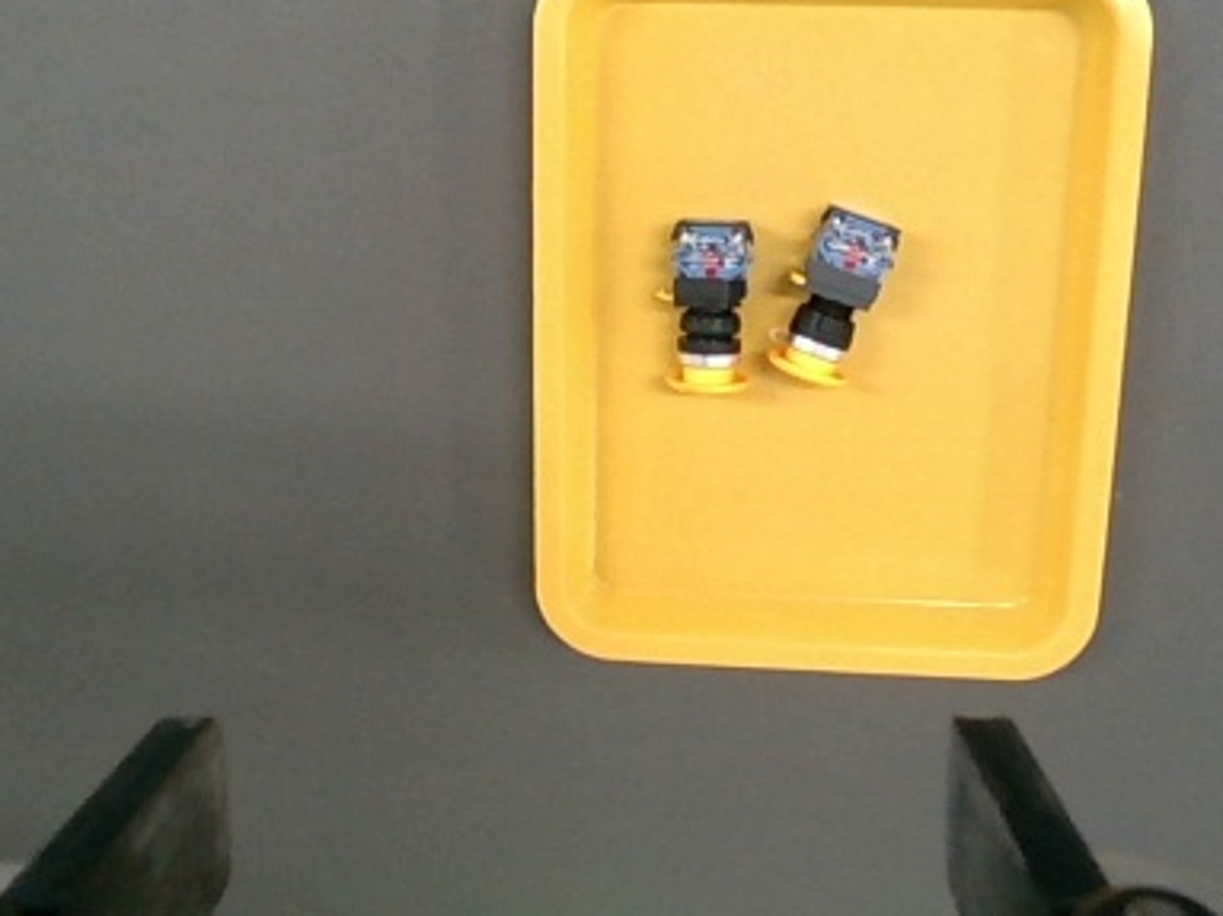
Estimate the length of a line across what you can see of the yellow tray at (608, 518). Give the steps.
Physical span ≈ 26.6 cm
Opposite edges: (535, 301), (1128, 320)
Span in the image = √((1128 - 535)² + (320 - 301)²) = 593 px
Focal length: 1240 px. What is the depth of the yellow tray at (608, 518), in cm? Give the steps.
Distance = focal length × physical span / span in the image = 1240 × 26.6 / 593 = 55.6 cm
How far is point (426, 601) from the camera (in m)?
0.63
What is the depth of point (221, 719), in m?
0.66
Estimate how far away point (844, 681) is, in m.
0.62
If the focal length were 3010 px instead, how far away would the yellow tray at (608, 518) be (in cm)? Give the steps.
Distance = focal length × physical span / span in the image = 3010 × 26.6 / 593 = 135.0 cm
